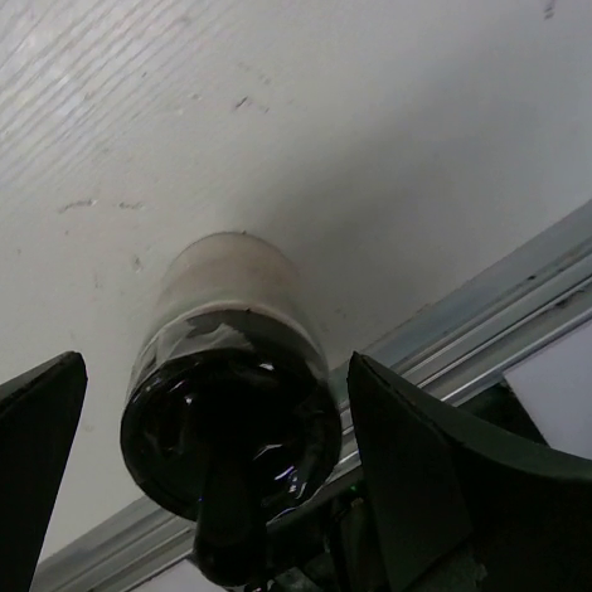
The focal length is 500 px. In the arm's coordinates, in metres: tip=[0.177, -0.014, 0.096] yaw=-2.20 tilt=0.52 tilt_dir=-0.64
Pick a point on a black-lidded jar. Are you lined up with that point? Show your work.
Black-lidded jar: pixel (229, 437)
Going straight down, the gripper lands at: (216, 364)
Offset right in the image ~ 0.004 m
Offset up in the image ~ -0.009 m
Image right, in the arm's axes = (cos(yaw), sin(yaw)) = (cos(-2.20), sin(-2.20)) = (-0.589, -0.808)
Image up, in the arm's axes = (-sin(yaw), cos(yaw)) = (0.808, -0.589)
Move = offset right * image right + offset up * image up = 0.004 * (-0.589, -0.808) + (-0.009) * (0.808, -0.589) = (-0.010, 0.002) m
New position = tip + move = (0.177, -0.014) + (-0.010, 0.002) = (0.167, -0.012) m
Distance to move = sqrt((-0.010)**2 + 0.002**2) = 0.010 m
Lined up (within 0.02 m)? 0.010 < 0.02, so yes
